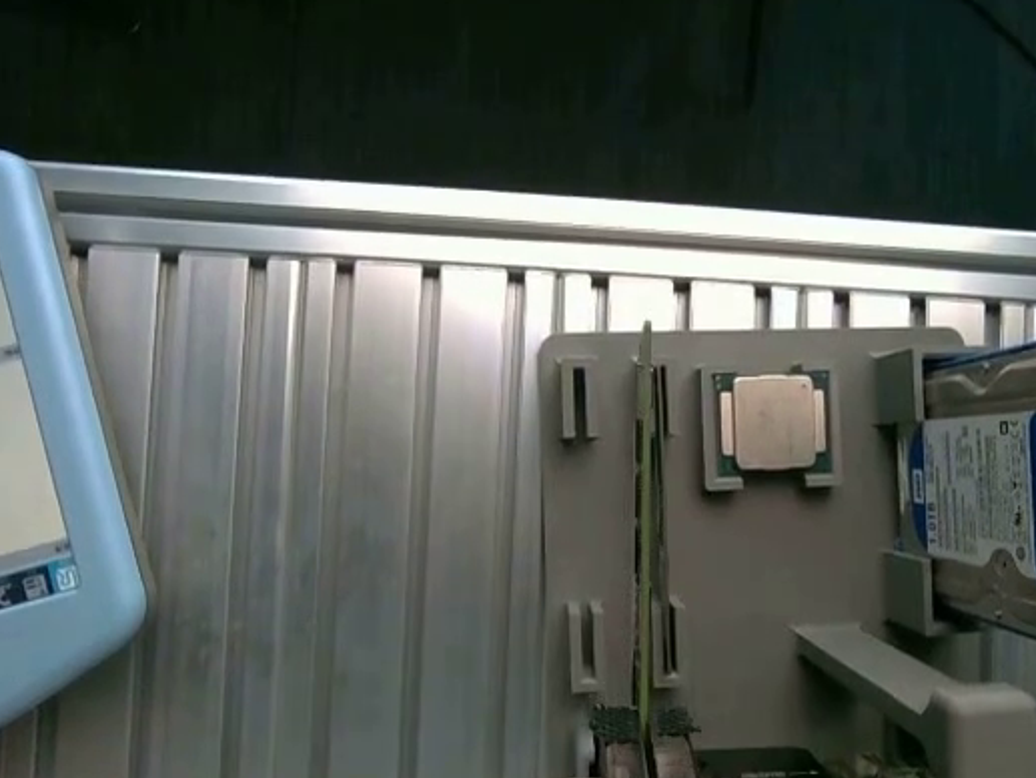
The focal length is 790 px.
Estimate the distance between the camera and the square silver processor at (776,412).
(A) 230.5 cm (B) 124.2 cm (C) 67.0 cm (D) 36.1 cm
(D)

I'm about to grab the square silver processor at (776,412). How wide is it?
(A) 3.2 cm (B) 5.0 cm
(B)

